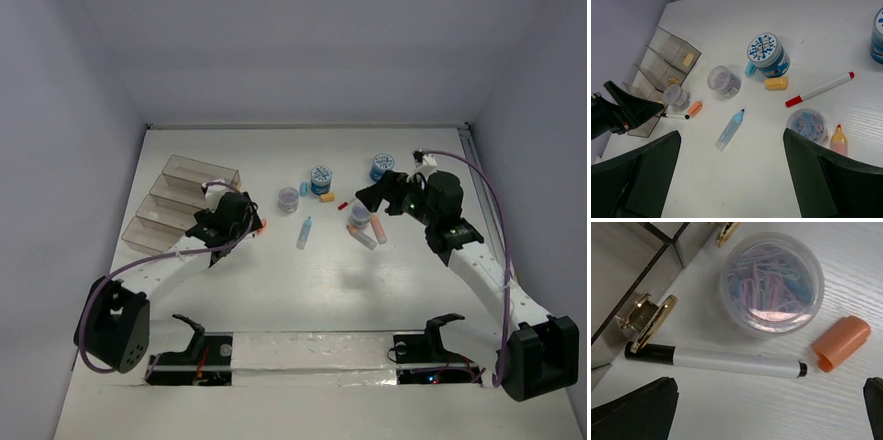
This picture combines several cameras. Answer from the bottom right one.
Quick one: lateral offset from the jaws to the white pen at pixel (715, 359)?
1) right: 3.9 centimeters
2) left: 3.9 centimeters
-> 2
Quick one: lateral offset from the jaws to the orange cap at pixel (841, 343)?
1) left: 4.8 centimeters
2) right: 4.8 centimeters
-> 2
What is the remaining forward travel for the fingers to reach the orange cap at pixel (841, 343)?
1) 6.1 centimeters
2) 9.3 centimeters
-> 1
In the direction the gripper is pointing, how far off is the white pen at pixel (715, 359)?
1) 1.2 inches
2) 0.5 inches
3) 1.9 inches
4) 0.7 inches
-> 3
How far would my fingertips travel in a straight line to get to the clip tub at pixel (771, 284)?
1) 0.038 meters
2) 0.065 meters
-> 2
